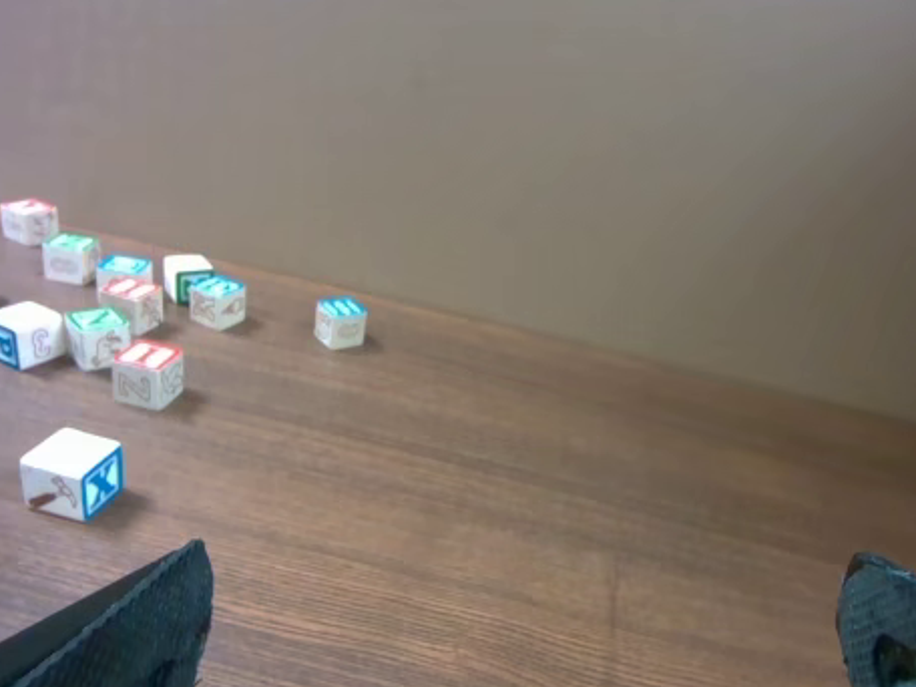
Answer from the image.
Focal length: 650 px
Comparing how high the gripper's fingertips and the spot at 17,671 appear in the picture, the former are higher.
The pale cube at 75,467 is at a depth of 12 in.
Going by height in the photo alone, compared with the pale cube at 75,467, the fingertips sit lower.
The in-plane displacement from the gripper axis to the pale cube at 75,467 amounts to 8 in to the left and 4 in down.
